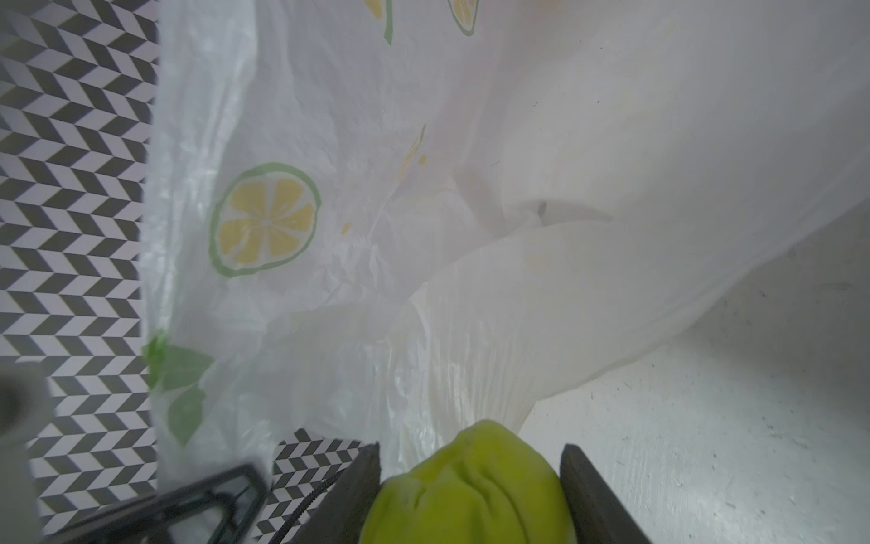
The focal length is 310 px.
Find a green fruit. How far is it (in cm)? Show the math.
Position in the image: (481, 493)
Endpoints: (384, 482), (559, 482)
Size in the image = 559 - 384 = 175 px
Real size ≈ 4.7 cm
Depth = focal length × real size / size in the image = 310 × 4.7 / 175 = 8.3 cm
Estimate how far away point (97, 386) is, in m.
0.446
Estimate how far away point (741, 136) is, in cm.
15.3
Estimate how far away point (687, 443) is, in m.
0.163
